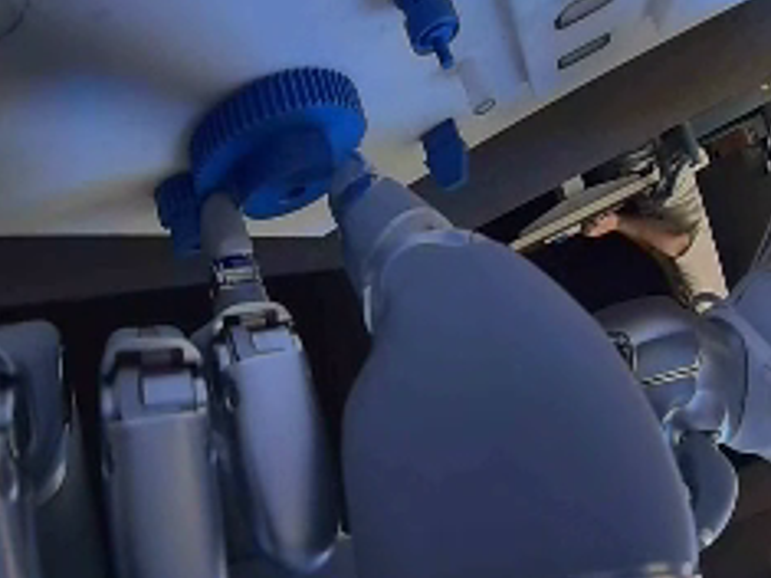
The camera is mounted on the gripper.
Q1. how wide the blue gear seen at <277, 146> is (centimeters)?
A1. Approximately 5.6 cm.

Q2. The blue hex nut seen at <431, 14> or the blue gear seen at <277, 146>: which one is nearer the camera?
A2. Closer: the blue hex nut

